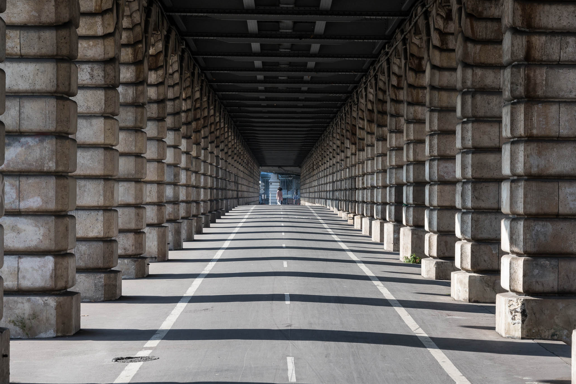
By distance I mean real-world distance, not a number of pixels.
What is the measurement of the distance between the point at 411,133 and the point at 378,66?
29.9ft

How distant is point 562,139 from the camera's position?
42.1 feet

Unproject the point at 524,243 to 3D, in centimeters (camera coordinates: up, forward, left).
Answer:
(-93, 1283, -425)

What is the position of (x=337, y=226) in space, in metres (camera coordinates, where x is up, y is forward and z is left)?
(-2.24, 46.28, -3.21)

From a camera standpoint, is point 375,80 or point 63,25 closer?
point 63,25

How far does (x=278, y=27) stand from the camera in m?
27.5

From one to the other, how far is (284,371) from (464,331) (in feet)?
15.1

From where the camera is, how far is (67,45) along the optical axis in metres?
12.3

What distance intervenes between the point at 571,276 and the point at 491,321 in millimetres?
1895

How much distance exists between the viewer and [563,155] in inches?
504

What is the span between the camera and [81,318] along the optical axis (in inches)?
542

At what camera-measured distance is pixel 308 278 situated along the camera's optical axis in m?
19.6

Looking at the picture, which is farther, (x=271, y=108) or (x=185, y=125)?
(x=271, y=108)

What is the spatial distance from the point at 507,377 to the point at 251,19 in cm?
1667

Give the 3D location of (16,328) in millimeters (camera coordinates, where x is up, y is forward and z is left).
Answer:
(-2316, 12069, 4620)

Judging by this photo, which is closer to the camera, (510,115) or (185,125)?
(510,115)

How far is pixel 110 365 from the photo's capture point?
10.1m

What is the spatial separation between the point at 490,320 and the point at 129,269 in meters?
10.2

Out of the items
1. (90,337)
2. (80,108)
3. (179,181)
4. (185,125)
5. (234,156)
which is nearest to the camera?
(90,337)

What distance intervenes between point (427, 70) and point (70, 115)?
39.5ft

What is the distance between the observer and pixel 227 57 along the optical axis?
30.9m

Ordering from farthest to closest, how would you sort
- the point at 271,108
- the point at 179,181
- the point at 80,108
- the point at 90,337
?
the point at 271,108
the point at 179,181
the point at 80,108
the point at 90,337

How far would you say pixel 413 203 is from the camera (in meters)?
24.6
